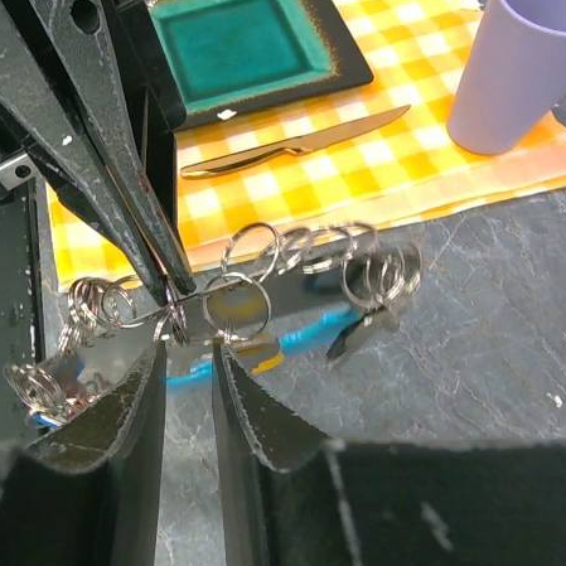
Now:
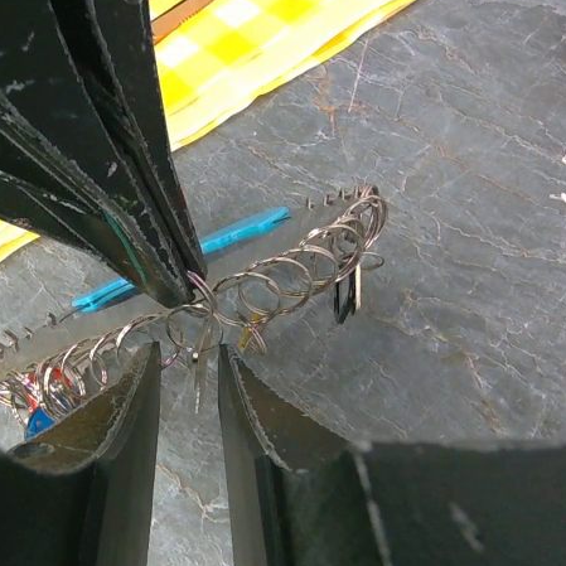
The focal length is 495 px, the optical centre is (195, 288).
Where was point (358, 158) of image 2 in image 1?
[422, 308]
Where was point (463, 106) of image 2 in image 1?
[514, 299]
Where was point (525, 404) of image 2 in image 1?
hidden
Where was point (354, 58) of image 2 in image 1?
[450, 227]
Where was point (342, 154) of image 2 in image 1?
[411, 300]
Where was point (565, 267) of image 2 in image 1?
hidden
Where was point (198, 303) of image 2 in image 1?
moved
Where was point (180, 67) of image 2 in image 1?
[318, 183]
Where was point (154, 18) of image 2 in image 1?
[309, 133]
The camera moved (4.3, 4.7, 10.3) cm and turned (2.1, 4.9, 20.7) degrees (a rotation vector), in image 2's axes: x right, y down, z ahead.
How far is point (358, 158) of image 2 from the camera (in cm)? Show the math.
In image 1: (422, 308)
Lens distortion: small
Without the rotation = (422, 308) rotated by (-2.1, -4.9, -20.7) degrees = (369, 253)
Shift in y = 253 - 158 = 95 px
Pixels from centre = 253 - 288 = -35 px
Depth = (focal length × move down - pixels from centre × move ahead) / shift = (495 × 4.7 - (-35) × 10.3) / 95 = (2326.5 - (-360.5)) / 95 = 2687 / 95 = 28.3 cm
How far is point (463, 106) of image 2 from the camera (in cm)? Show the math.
In image 1: (514, 299)
Lens distortion: small
Without the rotation = (514, 299) rotated by (-2.1, -4.9, -20.7) degrees = (445, 215)
Shift in y = 215 - 106 = 109 px
Pixels from centre = 215 - 288 = -73 px
Depth = (focal length × move down - pixels from centre × move ahead) / shift = (495 × 4.7 - (-73) × 10.3) / 109 = (2326.5 - (-751.9)) / 109 = 3078.4 / 109 = 28.2 cm
